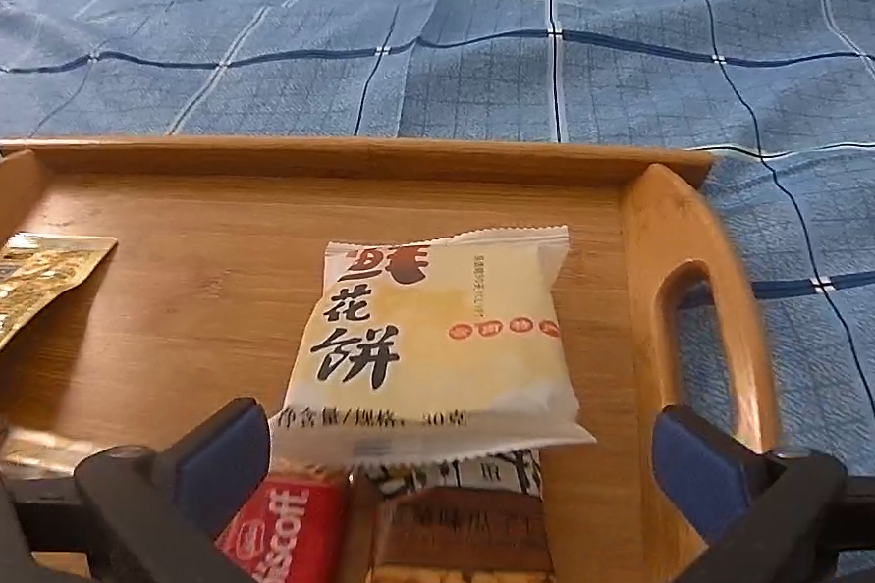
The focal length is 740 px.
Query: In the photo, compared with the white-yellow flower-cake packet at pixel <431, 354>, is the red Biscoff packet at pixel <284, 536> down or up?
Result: down
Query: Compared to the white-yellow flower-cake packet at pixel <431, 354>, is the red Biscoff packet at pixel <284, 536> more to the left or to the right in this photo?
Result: left
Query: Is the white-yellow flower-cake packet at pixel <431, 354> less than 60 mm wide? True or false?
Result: false
